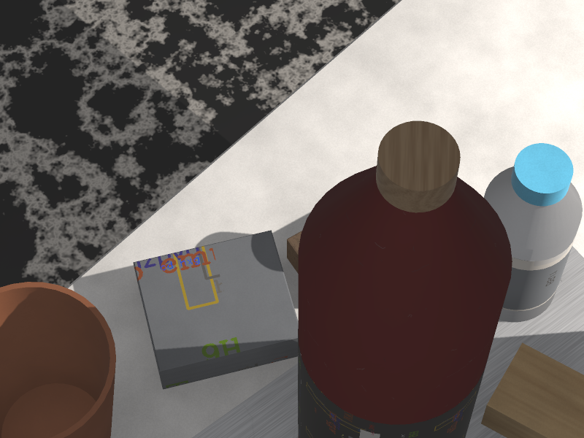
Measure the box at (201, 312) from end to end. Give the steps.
Real size ≈ 8.2 cm
Endpoints: (147, 325), (289, 292)
Size in pixels = √((289 - 147)² + (325 - 292)²) = 146 px
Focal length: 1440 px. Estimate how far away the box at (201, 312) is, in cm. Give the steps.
Depth = focal length · real size / size in pixels = 1440 · 8.2 / 146 = 80.9 cm
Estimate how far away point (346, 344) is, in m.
0.581
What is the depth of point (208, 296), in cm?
81.2
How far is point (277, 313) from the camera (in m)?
0.806
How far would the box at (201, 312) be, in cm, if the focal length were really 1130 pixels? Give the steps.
Depth = focal length · real size / size in pixels = 1130 · 8.2 / 146 = 63.5 cm
